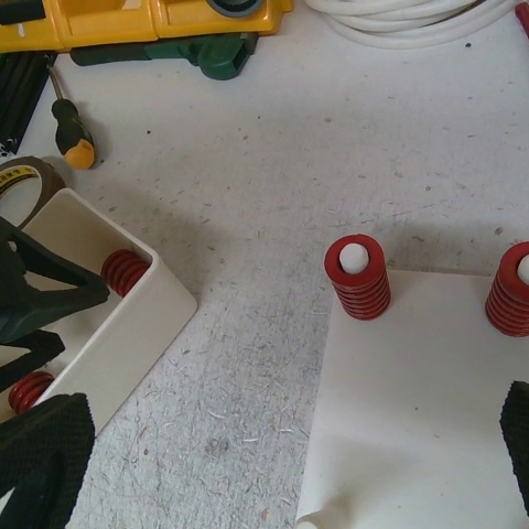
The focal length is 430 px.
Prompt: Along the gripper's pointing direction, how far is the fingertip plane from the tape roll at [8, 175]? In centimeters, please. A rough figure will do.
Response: 32 cm

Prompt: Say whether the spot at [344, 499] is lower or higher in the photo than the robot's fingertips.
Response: lower

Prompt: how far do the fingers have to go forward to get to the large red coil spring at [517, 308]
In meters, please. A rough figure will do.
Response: 0.10 m

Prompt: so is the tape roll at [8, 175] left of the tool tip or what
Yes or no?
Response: yes

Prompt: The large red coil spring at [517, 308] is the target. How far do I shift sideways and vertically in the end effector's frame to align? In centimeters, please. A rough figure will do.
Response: 11 cm to the right; 4 cm down

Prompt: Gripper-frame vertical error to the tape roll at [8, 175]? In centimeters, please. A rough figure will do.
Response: 4 cm down

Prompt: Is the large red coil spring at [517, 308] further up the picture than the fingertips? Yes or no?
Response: yes

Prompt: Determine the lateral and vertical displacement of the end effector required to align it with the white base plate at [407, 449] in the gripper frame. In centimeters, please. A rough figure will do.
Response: 6 cm to the right; 11 cm down

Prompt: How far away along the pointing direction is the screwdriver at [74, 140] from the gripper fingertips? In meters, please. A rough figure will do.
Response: 0.32 m

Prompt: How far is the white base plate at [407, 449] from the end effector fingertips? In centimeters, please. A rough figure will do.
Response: 15 cm

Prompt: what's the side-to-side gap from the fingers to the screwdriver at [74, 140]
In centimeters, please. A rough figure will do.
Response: 20 cm to the left

